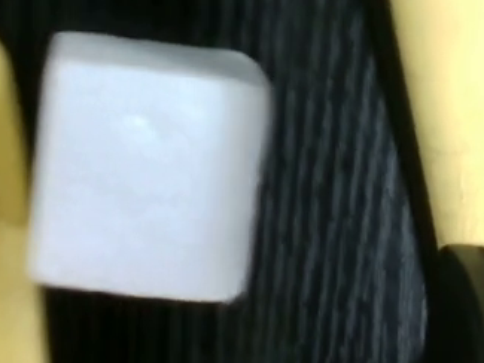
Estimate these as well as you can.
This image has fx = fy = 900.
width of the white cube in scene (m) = 0.035
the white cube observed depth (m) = 0.137
